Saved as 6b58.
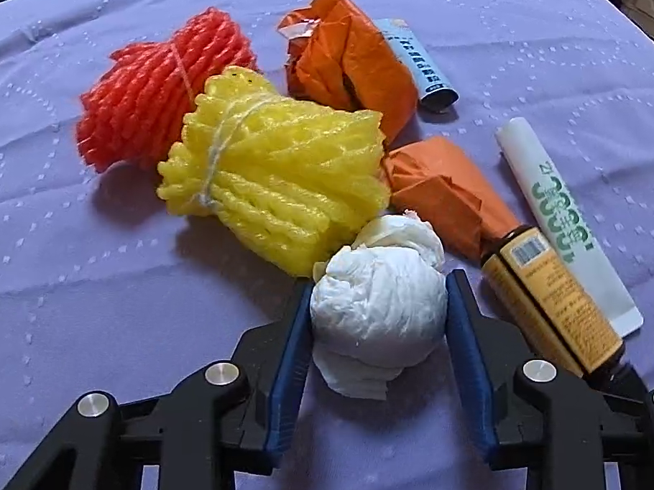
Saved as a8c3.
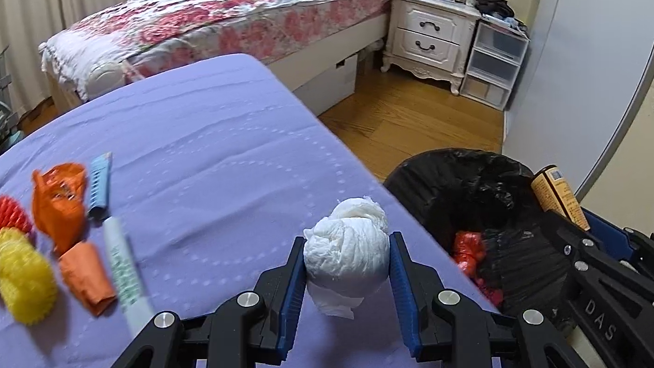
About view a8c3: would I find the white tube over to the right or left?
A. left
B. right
A
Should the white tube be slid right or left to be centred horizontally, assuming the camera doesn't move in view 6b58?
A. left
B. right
A
